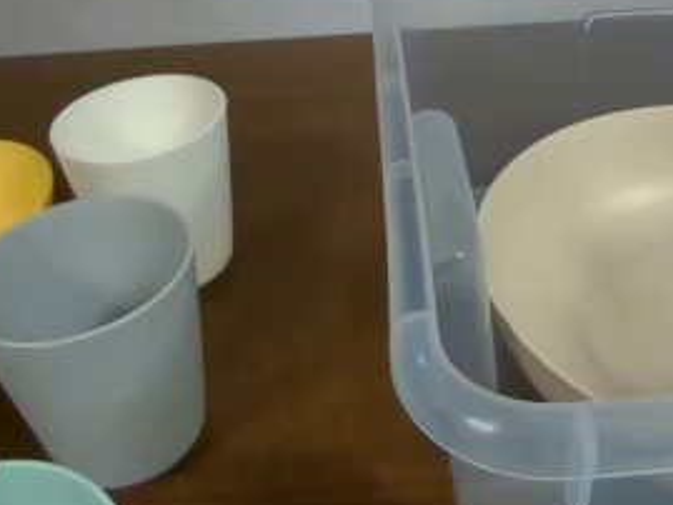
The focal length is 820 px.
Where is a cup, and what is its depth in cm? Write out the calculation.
Pixel: (76, 296)
Endpoints: (37, 215), (184, 450)
Apparent span = √((184 − 37)² + (450 − 215)²) = 277 px
Real span ≈ 10.0 cm
Depth = focal length × real span / apparent span = 820 × 10.0 / 277 = 29.6 cm
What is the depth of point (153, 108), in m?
0.378
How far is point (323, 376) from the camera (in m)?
0.329
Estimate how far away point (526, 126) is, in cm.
41.3
